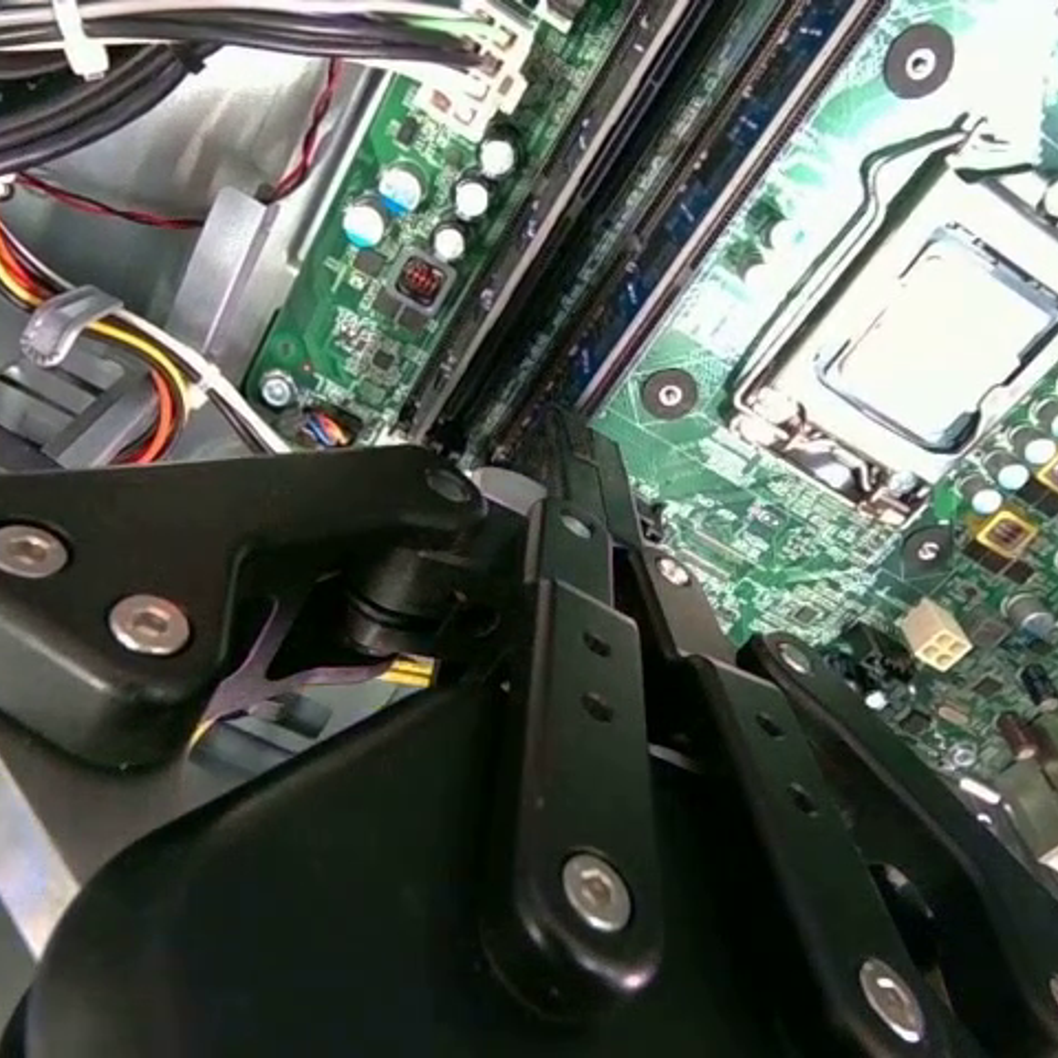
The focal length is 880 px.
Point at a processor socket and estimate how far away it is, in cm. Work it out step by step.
Position in the image: (929, 325)
Edge pixels: (831, 485), (1030, 173)
Apparent size = √((1030 - 831)² + (485 - 173)²) = 370 px
Physical size ≈ 7.1 cm
Depth = focal length · physical size / apparent size = 880 · 7.1 / 370 = 16.9 cm
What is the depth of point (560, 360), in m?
0.18
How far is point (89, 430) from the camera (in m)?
0.15
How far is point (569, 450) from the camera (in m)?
0.16
